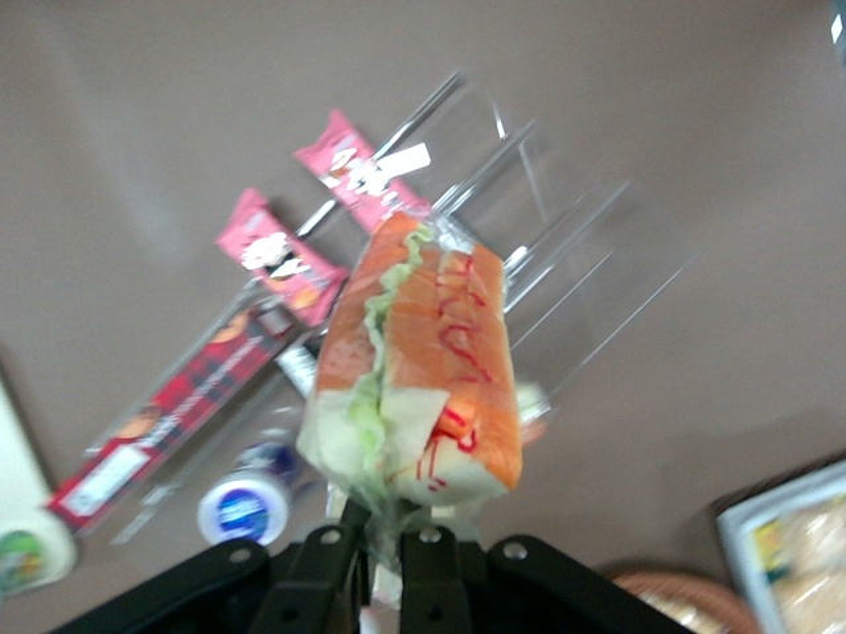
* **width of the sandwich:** 5.5 cm
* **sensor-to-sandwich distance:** 12.1 cm
